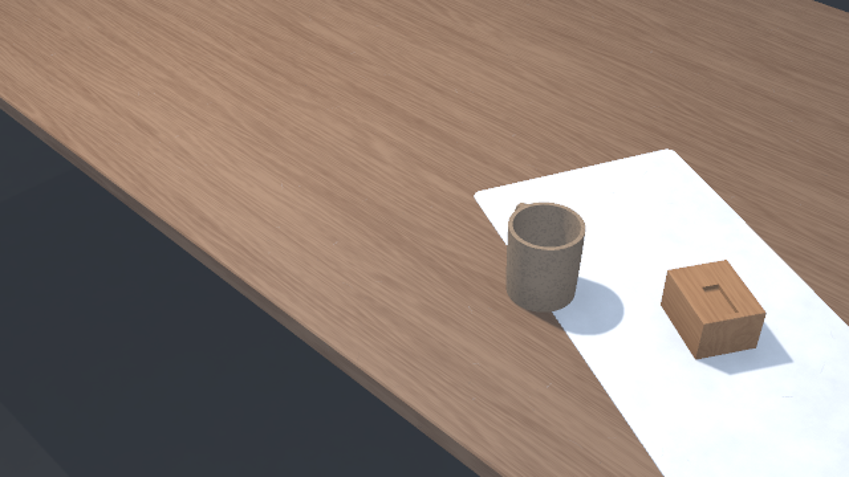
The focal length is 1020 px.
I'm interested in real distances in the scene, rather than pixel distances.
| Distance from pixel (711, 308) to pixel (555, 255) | 16.7 cm |
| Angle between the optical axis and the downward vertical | 51° |
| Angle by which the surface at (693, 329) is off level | 90° |
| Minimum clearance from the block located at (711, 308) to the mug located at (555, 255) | 9.1 cm |
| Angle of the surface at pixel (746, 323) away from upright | 1° |
